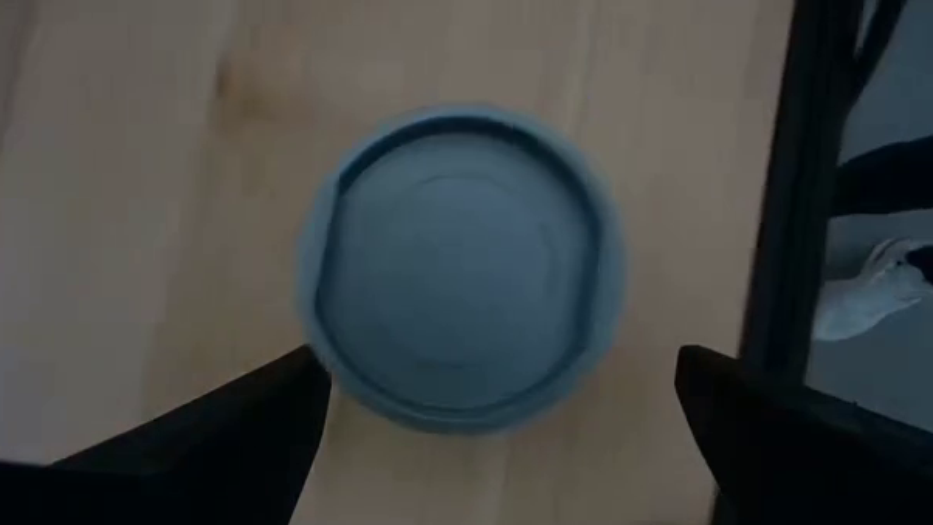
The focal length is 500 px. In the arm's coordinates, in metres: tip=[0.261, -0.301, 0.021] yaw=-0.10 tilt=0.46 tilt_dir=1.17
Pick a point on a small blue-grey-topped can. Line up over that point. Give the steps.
Small blue-grey-topped can: at (461, 248)
Spot straight below the gripper: (513, 370)
Gap right in the image: about -0.012 m
Gap up in the image: about 0.026 m
Image right, in the arm's axes = (cos(yaw), sin(yaw)) = (cos(-0.10), sin(-0.10)) = (0.995, -0.100)
Image up, in the arm's axes = (-sin(yaw), cos(yaw)) = (0.100, 0.995)
Move = gap right * image right + gap up * image up = -0.012 * (0.995, -0.100) + 0.026 * (0.100, 0.995) = (-0.009, 0.027) m
Goal = tip + move = (0.261, -0.301) + (-0.009, 0.027) = (0.252, -0.274) m
Distance to move = sqrt((-0.009)^2 + 0.027^2) = 0.028 m
Lined up to begin with (within 0.02 m)? 0.028 >= 0.02, so no
